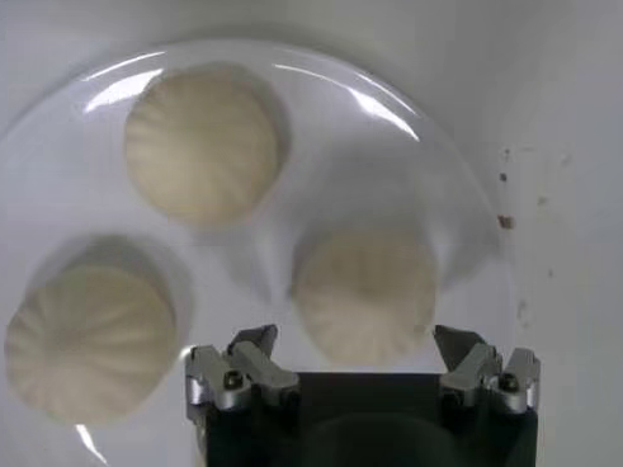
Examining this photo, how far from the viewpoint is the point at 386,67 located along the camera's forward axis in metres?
0.233

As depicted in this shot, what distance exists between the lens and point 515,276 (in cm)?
23.6

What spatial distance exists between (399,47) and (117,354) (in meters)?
0.227

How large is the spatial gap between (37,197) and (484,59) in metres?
0.258

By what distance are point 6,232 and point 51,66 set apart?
9.0cm

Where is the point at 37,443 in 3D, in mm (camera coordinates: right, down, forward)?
(-145, 111, 228)

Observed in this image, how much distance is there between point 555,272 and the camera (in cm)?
23.9

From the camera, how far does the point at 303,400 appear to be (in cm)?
14.6

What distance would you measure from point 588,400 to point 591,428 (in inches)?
0.68

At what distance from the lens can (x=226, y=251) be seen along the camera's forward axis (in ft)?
0.743

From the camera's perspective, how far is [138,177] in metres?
0.217

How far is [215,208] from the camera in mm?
222

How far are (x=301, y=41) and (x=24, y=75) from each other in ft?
0.483

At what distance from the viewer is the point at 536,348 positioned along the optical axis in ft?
0.778

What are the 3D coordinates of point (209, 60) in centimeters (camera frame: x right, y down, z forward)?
(-5.4, -9.3, 22.7)

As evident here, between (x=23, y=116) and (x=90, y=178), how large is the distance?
49mm

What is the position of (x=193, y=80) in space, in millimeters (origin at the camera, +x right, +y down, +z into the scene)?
(-61, -79, 219)

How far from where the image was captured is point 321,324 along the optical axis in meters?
0.225
